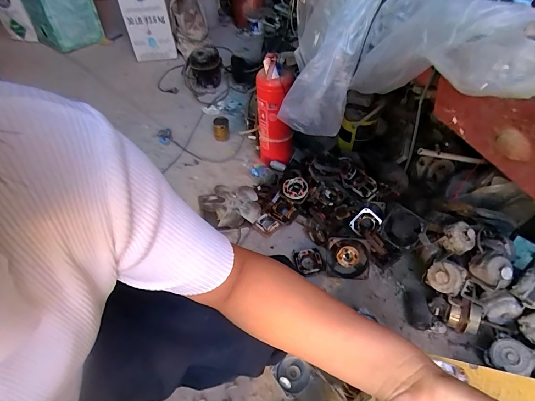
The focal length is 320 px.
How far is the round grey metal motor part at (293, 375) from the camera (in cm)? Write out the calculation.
Edge pixels: (292, 356), (292, 395)
Physical span ≈ 9.4 cm
Span in pixels = 395 − 356 = 39 px
Distance = focal length × physical span / span in pixels = 320 × 9.4 / 39 = 77.1 cm
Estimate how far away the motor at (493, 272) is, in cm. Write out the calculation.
Edge pixels: (468, 269), (513, 269)
Physical span ≈ 11.4 cm
Span in pixels = 513 − 468 = 45 px
Distance = focal length × physical span / span in pixels = 320 × 11.4 / 45 = 81.1 cm
